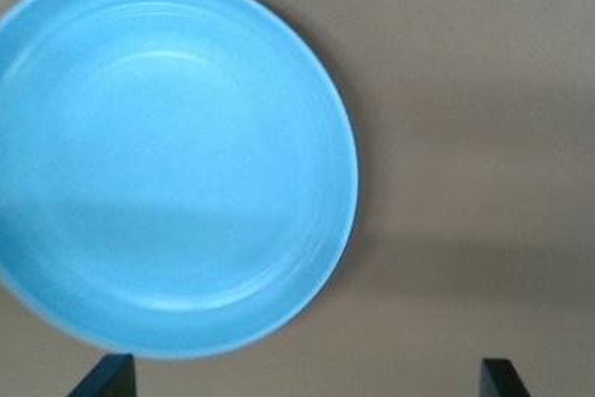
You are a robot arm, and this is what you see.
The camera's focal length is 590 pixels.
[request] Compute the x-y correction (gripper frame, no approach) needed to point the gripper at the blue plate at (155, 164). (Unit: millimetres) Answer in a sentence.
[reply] The alignment correction needed for the blue plate at (155, 164) in the gripper's own frame is 90 mm left and 40 mm up.
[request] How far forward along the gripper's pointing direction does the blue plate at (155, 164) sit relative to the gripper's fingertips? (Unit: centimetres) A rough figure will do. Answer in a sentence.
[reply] The along-axis distance from the fingertips to the blue plate at (155, 164) works out to 15 cm.
